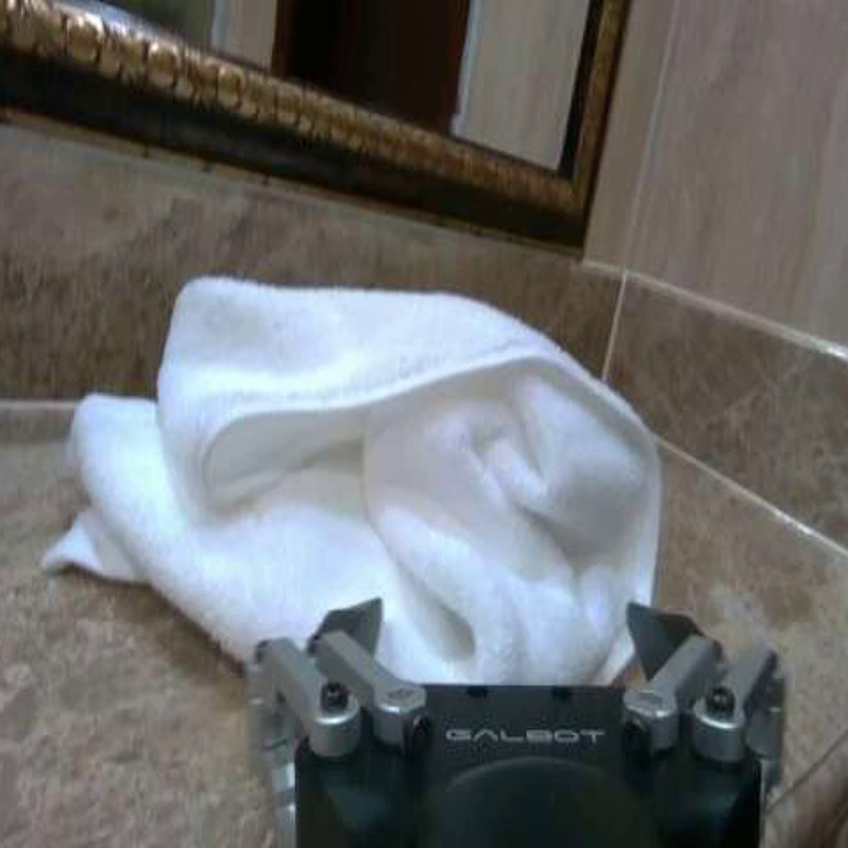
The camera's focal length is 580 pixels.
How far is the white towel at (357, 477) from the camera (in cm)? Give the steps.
Physical size ≈ 25.9 cm
Edge pixels: (71, 442), (658, 515)
Size in the image = √((658 − 71)² + (515 − 442)²) = 592 px
Depth = focal length × physical size / size in the image = 580 × 25.9 / 592 = 25.4 cm
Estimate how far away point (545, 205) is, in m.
0.512
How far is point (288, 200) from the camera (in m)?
0.391
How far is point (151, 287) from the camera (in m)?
0.354
